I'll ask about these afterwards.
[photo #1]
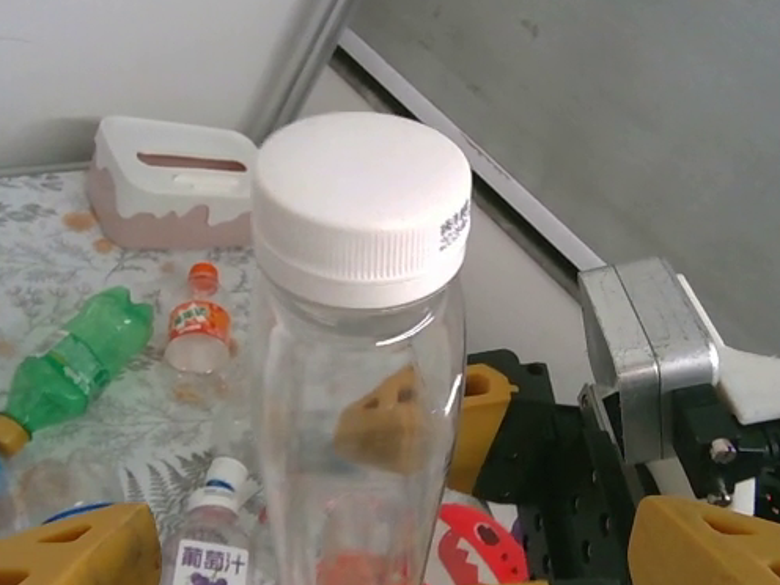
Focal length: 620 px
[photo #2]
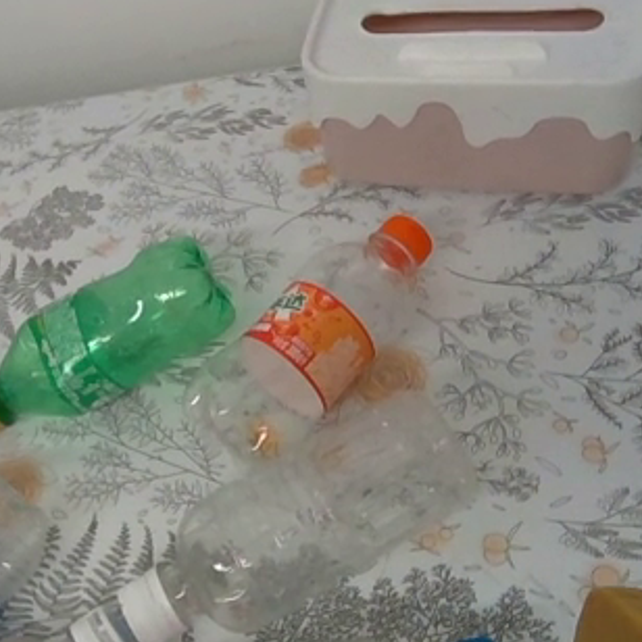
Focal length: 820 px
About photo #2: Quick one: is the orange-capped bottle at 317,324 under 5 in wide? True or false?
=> true
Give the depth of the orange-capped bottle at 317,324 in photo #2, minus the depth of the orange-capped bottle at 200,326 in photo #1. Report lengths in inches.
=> -6.5 in
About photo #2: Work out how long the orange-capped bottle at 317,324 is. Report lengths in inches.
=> 6.1 in
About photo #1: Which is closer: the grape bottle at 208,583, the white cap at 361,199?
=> the white cap
